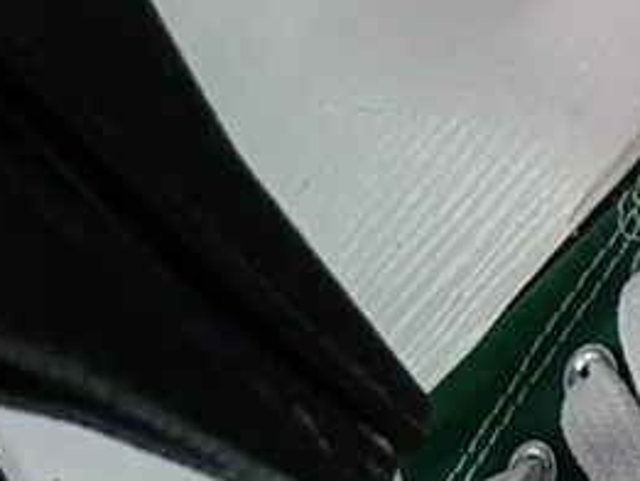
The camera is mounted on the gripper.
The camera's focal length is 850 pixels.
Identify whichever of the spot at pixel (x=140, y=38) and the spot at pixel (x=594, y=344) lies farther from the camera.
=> The spot at pixel (x=594, y=344)
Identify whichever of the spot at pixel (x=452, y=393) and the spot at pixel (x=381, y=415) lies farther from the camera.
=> The spot at pixel (x=452, y=393)
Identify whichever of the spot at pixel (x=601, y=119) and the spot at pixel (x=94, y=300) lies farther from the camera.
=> The spot at pixel (x=601, y=119)
